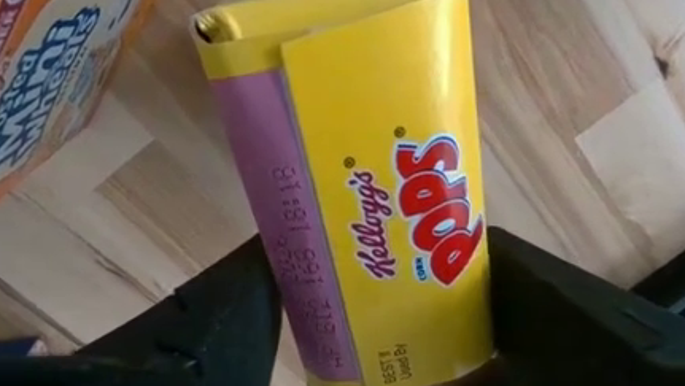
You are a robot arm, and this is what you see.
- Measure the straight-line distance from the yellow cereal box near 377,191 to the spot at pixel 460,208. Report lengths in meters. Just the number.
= 0.014
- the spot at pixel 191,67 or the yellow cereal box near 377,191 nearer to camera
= yellow cereal box near 377,191
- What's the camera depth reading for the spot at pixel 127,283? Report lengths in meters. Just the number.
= 0.218
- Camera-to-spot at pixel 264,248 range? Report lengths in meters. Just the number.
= 0.094
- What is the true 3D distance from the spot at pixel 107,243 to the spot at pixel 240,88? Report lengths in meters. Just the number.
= 0.165
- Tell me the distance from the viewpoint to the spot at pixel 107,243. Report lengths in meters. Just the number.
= 0.211
